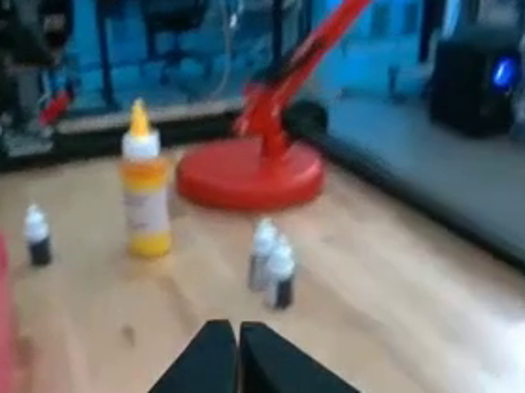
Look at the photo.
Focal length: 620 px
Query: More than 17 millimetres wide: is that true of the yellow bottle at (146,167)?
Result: Yes
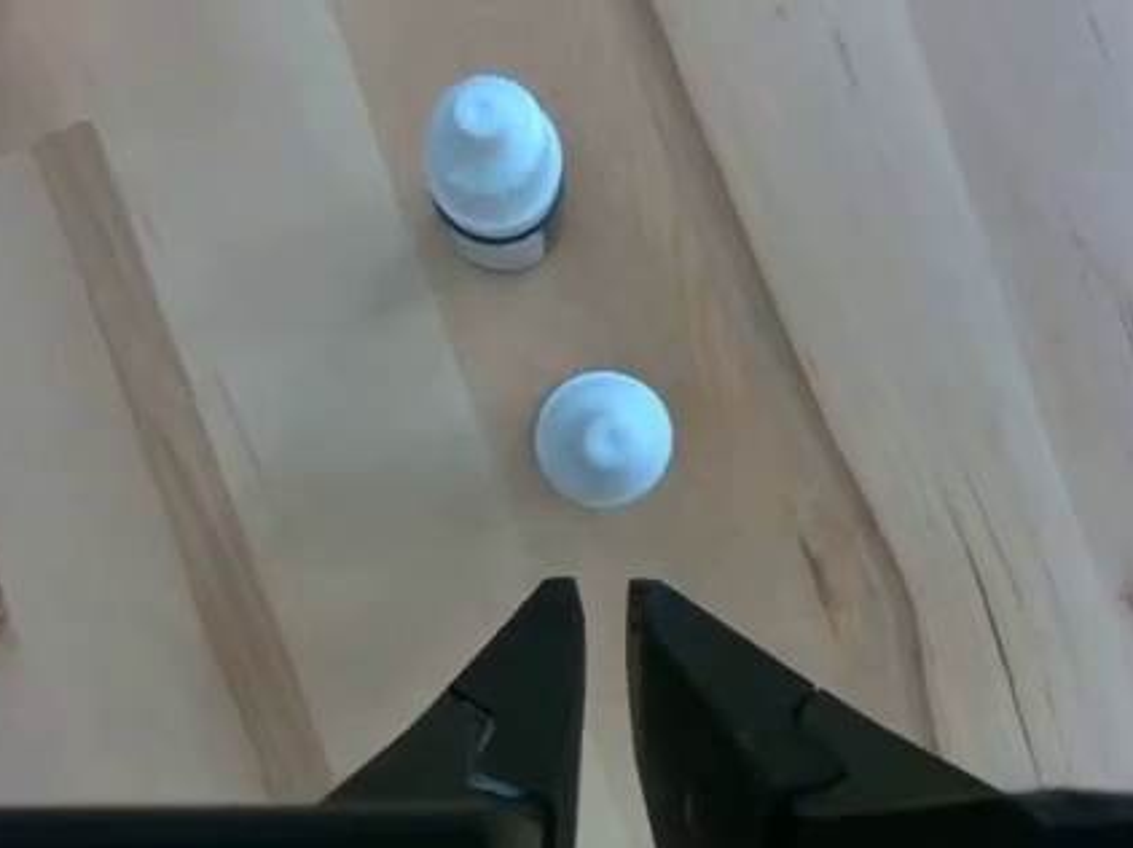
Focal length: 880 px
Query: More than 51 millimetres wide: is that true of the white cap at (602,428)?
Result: No
